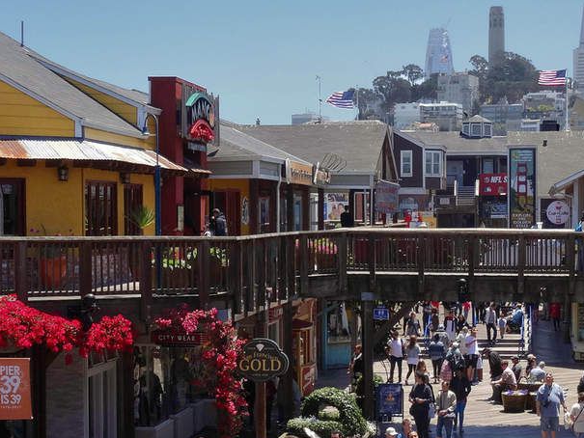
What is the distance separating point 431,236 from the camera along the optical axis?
2694cm

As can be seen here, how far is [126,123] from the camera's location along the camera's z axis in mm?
26154

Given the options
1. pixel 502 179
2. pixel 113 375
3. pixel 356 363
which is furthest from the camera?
pixel 502 179

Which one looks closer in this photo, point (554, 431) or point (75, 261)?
point (75, 261)

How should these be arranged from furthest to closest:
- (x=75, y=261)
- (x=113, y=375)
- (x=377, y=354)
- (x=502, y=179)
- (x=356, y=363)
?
(x=502, y=179) > (x=377, y=354) > (x=356, y=363) > (x=113, y=375) > (x=75, y=261)

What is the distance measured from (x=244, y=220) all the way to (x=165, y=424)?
32.3 ft

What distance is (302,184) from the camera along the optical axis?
36389mm

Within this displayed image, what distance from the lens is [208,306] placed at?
20152mm

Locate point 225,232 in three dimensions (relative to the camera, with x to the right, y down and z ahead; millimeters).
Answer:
(-1533, 329, 27520)

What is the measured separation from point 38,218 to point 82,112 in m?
2.47

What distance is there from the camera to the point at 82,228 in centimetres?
2282

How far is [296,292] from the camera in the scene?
25527mm

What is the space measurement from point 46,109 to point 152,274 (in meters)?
4.37

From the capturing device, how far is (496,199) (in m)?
67.1

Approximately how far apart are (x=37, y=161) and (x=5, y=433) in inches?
193

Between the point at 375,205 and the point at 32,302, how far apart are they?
29609mm

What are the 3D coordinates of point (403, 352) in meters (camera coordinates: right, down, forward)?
(3.27, 3.94, 34.50)

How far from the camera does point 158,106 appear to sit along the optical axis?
27301 millimetres

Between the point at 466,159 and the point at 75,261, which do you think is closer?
the point at 75,261

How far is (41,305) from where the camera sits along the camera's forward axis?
1898 centimetres

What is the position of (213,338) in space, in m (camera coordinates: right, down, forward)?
(-1.30, 1.99, 19.73)

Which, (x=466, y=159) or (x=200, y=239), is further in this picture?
(x=466, y=159)

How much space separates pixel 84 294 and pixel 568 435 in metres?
12.2
